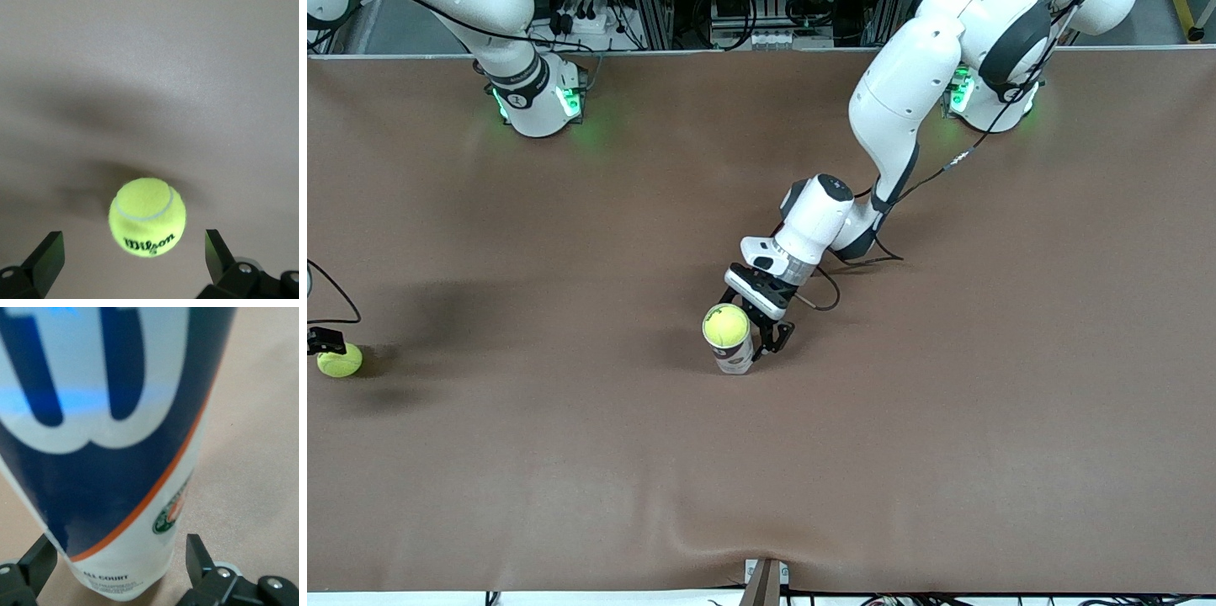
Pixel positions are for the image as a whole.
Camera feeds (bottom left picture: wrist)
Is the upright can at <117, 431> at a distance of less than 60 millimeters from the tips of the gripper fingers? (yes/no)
No.

